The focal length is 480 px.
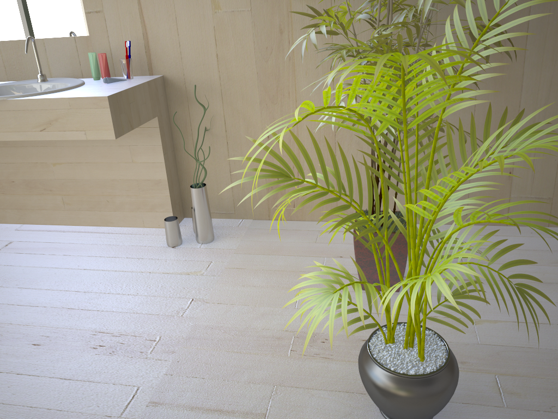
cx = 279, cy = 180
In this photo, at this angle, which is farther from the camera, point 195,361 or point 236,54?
point 236,54

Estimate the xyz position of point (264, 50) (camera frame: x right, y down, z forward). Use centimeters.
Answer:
(-7, -60, 224)

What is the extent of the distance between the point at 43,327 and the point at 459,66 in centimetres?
199

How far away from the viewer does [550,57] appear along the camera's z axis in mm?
2019

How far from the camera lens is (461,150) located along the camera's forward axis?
119 cm

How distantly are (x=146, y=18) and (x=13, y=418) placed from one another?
5.64 ft

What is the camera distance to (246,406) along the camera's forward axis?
1.38 m

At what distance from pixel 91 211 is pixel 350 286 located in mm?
1481

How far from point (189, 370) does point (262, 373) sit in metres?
0.24

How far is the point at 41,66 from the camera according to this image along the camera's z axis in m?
2.50

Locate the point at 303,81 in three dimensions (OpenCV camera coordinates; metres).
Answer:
(0.12, -0.46, 2.26)

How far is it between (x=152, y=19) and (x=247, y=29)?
466 millimetres

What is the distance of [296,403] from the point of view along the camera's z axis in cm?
138

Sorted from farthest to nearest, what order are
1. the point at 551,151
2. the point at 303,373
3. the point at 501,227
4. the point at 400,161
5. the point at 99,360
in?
the point at 501,227 → the point at 551,151 → the point at 99,360 → the point at 303,373 → the point at 400,161

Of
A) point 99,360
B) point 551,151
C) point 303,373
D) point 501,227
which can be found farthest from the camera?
point 501,227

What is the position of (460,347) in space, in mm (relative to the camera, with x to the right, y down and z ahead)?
(582, 535, 1550)

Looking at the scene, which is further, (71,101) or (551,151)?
(551,151)

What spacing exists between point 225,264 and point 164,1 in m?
1.25

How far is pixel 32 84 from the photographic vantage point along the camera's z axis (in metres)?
2.34

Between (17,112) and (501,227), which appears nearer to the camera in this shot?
(17,112)

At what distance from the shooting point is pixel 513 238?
219 cm

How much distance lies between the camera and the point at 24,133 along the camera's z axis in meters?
2.03

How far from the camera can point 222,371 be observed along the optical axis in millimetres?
1521
